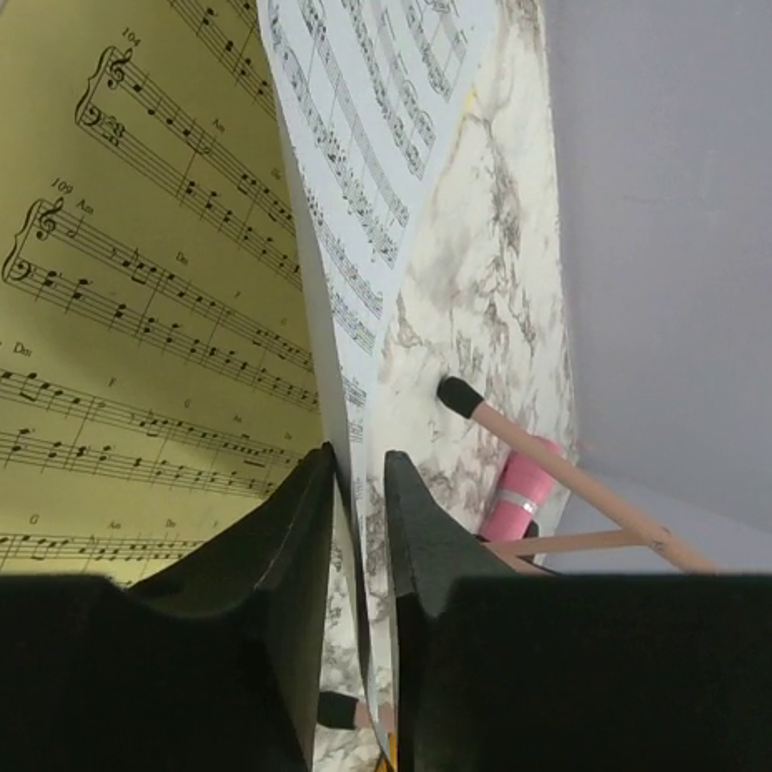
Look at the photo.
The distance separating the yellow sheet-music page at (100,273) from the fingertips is 8.8 cm.
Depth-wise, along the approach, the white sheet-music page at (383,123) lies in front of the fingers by 17.5 cm.
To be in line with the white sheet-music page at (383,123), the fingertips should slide 0.5 cm right.
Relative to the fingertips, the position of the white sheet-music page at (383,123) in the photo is higher.
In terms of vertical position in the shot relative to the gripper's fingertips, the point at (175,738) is further down.
